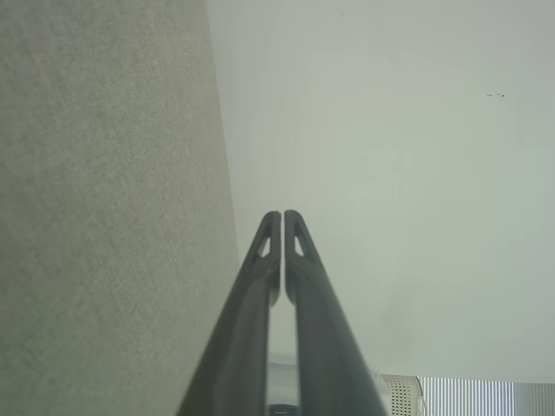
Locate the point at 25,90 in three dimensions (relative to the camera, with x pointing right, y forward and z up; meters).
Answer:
(-0.103, 0.113, 0.048)

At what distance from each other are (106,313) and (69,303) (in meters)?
0.029

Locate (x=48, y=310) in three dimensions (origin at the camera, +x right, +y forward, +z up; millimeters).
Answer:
(-109, 136, -49)

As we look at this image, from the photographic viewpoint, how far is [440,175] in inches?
24.86

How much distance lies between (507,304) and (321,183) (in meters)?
0.724

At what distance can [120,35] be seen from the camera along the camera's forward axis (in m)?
0.159

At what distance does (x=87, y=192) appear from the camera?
0.149 m

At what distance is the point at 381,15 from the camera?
0.474 metres

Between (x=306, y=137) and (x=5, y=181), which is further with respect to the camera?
(x=306, y=137)

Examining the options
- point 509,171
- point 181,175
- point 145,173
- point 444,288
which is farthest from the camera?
point 444,288

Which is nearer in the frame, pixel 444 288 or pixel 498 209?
pixel 498 209

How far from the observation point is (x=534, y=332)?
877 mm

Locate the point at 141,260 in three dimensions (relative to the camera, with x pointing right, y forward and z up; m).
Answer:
(-0.093, 0.198, -0.036)

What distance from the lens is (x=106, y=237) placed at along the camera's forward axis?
0.543ft

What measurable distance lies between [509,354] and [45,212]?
128.9 cm

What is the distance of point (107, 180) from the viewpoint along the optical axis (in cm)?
16.1

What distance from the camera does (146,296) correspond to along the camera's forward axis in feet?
0.681

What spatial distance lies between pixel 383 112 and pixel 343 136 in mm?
95

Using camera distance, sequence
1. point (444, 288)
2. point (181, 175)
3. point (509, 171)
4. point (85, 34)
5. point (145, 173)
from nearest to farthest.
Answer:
point (85, 34) < point (145, 173) < point (181, 175) < point (509, 171) < point (444, 288)

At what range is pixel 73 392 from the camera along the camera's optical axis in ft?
0.506

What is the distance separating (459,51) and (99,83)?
0.594 meters

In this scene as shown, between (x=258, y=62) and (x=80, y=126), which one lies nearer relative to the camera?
(x=80, y=126)

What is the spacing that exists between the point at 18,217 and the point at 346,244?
73.7 cm
